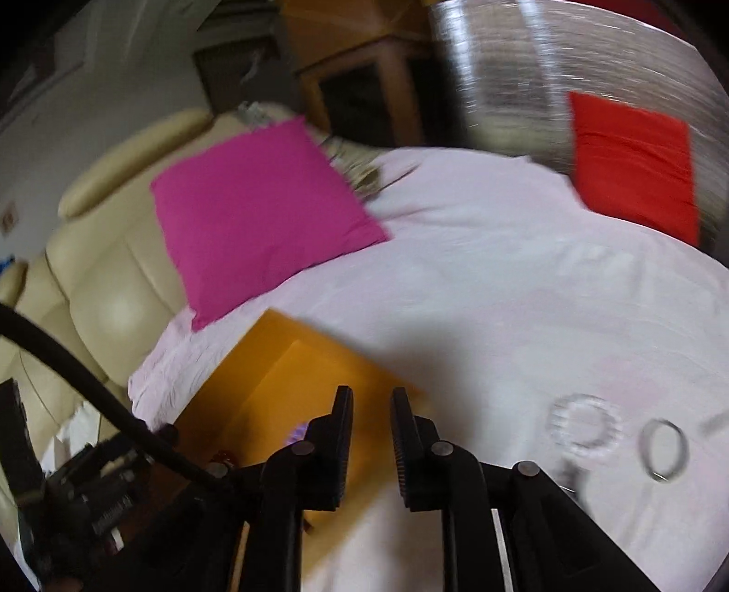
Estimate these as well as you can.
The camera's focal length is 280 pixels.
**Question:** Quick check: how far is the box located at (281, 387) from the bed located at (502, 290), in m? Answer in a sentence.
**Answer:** A string stretched from the box located at (281, 387) to the bed located at (502, 290) would measure 0.284 metres.

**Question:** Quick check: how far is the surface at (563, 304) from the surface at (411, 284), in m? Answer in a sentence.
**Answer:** A string stretched from the surface at (563, 304) to the surface at (411, 284) would measure 0.199 metres.

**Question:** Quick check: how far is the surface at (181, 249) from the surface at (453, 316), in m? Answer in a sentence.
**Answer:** A string stretched from the surface at (181, 249) to the surface at (453, 316) would measure 0.446 metres.

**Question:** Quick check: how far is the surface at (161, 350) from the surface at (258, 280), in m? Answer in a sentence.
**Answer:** A string stretched from the surface at (161, 350) to the surface at (258, 280) would measure 0.246 metres.

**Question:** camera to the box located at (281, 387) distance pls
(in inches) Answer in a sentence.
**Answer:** From the viewpoint of this photo, the box located at (281, 387) is 11.3 inches away.

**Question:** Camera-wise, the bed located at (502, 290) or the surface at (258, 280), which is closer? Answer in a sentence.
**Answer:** When the bed located at (502, 290) and the surface at (258, 280) are compared by distance to the camera, the closer is the bed located at (502, 290).

